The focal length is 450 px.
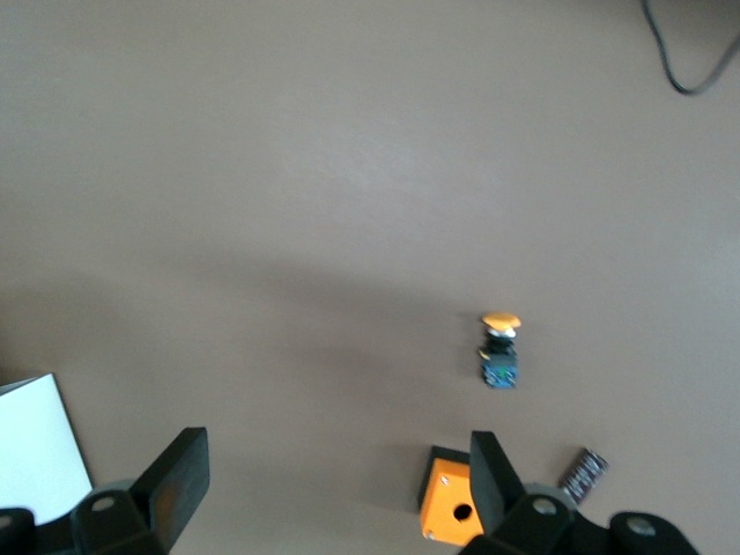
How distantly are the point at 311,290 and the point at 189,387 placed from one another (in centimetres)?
18.7

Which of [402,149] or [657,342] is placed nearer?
[402,149]

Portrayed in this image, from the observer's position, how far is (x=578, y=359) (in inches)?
20.63

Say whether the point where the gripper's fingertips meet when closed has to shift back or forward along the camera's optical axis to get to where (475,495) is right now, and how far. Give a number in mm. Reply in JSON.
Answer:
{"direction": "back", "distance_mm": 27}

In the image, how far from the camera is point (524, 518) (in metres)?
0.101

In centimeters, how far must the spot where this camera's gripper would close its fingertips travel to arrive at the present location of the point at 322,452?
40.6

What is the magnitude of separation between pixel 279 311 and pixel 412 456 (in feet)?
0.776

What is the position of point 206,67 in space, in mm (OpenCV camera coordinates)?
(-178, -227, 476)

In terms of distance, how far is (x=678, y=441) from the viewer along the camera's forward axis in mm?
540

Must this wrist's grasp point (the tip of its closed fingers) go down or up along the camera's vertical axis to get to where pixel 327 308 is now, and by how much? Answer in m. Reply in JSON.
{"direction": "up", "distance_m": 0.027}

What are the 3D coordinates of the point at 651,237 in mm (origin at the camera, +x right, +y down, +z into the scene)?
(317, -47, 505)

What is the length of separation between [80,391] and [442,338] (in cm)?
43.1

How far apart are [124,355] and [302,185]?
288 mm

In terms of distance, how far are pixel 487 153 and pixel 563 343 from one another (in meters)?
0.237

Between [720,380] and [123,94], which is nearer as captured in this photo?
[123,94]

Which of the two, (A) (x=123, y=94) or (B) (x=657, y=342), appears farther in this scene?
(B) (x=657, y=342)

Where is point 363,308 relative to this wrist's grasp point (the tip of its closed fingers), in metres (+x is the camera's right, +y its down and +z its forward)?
(0.000, -0.027, 0.350)

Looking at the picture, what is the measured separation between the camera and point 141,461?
1.765 ft

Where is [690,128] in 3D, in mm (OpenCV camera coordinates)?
(350, -166, 488)

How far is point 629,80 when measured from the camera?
0.481 meters

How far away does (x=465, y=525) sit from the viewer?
48.7cm

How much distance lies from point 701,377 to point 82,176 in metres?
0.750

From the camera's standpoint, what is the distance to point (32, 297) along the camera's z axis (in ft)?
1.668

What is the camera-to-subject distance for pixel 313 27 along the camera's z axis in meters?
0.471

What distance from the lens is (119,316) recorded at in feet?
1.682
